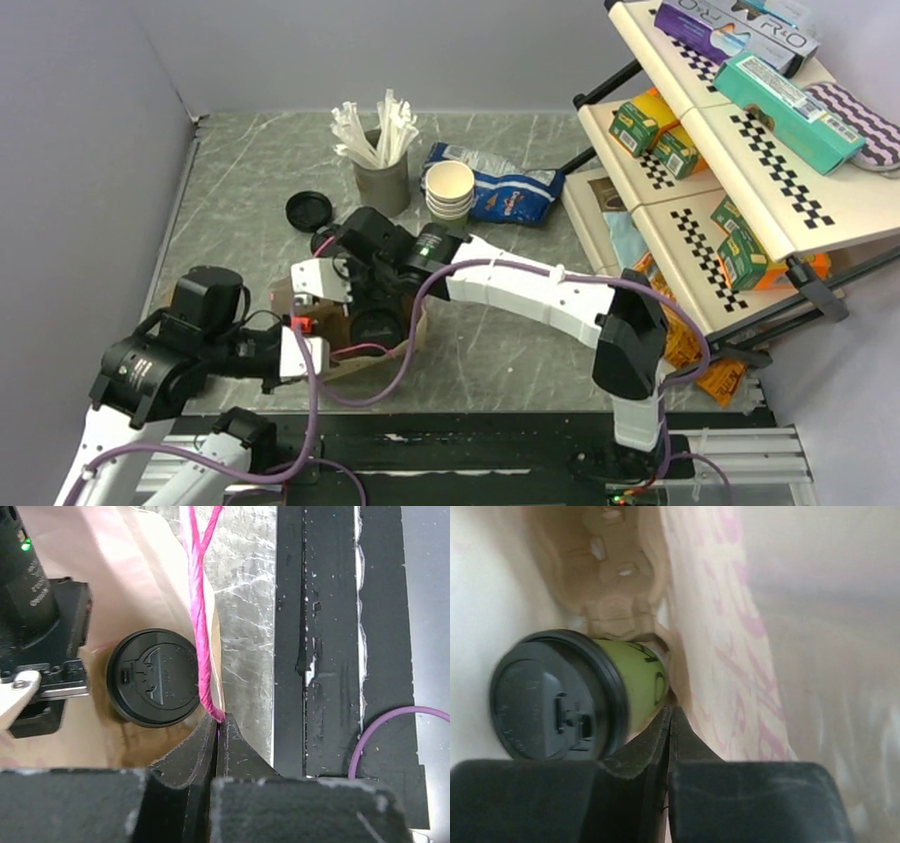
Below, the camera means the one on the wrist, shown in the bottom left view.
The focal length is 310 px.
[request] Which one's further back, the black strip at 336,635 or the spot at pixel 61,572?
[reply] The black strip at 336,635.
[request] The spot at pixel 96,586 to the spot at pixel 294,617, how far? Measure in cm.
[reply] 23.4 cm.
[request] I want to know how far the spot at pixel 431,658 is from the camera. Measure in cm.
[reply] 33.3 cm.
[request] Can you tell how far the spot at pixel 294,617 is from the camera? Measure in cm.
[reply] 38.3 cm.
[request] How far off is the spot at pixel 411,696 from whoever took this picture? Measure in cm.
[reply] 33.1 cm.
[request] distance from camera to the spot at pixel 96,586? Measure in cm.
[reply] 24.6 cm.
